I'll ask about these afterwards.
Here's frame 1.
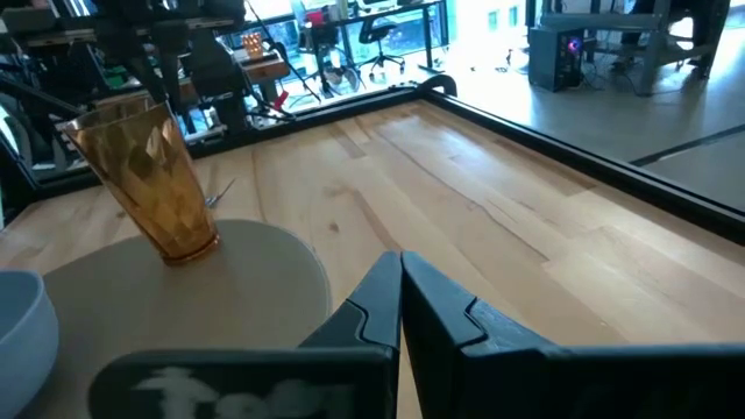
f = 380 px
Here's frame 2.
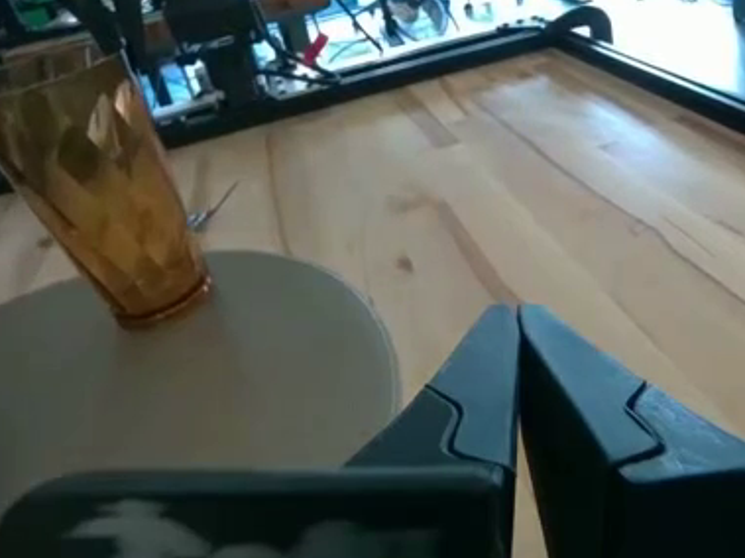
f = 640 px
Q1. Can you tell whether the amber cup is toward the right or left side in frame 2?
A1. left

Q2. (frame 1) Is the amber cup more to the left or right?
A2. left

